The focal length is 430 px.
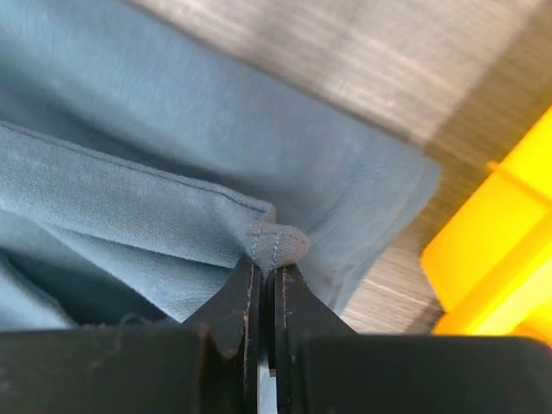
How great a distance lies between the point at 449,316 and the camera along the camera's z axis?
0.431 ft

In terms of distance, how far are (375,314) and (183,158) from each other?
111 mm

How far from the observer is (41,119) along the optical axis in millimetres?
149

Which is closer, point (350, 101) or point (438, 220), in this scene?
point (350, 101)

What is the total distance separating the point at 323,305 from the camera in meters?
0.096

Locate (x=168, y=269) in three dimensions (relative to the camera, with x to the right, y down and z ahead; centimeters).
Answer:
(-3.9, 2.3, 15.5)

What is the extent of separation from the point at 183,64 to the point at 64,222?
0.067 meters

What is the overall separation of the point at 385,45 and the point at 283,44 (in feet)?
0.115

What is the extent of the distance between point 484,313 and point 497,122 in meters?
0.078

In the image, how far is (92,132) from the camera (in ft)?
0.500

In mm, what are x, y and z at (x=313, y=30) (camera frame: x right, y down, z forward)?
(13, -59, 143)

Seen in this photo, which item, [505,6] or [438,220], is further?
[438,220]

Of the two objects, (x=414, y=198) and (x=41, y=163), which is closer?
(x=41, y=163)

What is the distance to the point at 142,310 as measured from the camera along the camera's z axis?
180mm

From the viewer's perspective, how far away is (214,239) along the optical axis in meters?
0.151

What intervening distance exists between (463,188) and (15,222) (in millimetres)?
173

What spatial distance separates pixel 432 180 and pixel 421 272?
45mm

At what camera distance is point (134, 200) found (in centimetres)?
14.8

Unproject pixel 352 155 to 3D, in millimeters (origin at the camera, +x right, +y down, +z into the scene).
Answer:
(28, -19, 159)

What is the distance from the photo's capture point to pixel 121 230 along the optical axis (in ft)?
0.489

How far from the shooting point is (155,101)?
14.6 centimetres
